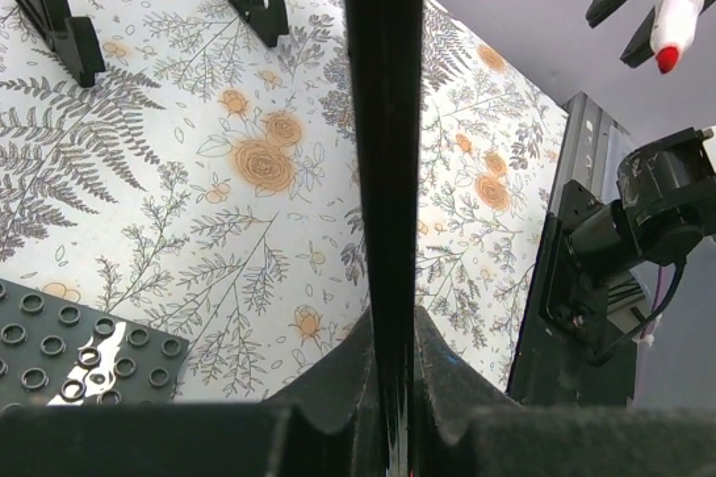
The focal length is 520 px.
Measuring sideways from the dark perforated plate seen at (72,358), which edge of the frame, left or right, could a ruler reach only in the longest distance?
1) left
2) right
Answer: 2
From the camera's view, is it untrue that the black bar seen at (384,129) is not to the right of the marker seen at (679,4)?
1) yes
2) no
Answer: 2
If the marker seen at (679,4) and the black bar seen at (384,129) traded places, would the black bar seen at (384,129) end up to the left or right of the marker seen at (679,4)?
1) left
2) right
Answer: 2
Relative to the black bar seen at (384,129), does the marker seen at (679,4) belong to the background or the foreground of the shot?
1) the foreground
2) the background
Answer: 2
